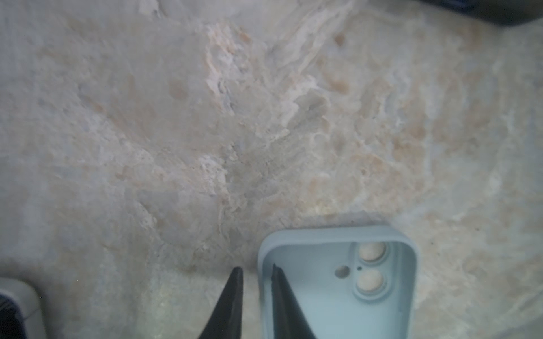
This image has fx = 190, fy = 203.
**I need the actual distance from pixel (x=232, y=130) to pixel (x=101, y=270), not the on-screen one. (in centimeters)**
Roughly 9.9 cm

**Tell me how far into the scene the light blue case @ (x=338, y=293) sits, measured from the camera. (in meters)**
Roughly 0.104 m

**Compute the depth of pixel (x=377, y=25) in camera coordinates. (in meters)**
Roughly 0.078 m

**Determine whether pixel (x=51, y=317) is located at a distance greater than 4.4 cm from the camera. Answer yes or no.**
Yes

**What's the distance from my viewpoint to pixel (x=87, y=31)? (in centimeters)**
Roughly 7.9 cm

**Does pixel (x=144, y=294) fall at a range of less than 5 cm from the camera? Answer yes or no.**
No

